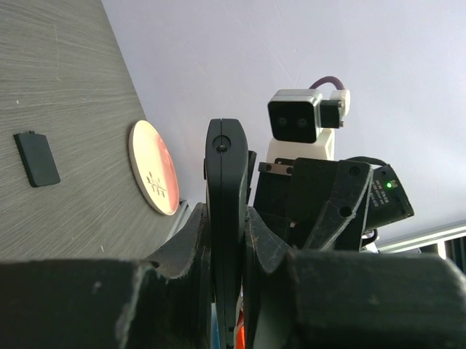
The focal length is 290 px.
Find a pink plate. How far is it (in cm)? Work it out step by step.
Position in the image: (154, 178)
Edges: (137, 121), (168, 215)
Size in pixels = √((168 − 137)² + (215 − 121)²) = 99 px
Actual size ≈ 20.1 cm
Depth = focal length × actual size ÷ size in pixels = 290 × 20.1 ÷ 99 = 58.9 cm
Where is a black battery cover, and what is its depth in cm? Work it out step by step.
Position in the image: (36, 158)
Edges: (28, 131), (46, 185)
Size in pixels = √((46 − 28)² + (185 − 131)²) = 57 px
Actual size ≈ 5.9 cm
Depth = focal length × actual size ÷ size in pixels = 290 × 5.9 ÷ 57 = 30.0 cm
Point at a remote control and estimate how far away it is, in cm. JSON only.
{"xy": [224, 182], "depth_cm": 8.9}
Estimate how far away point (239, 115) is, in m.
0.71
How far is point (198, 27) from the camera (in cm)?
64.7
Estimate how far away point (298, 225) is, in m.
0.23
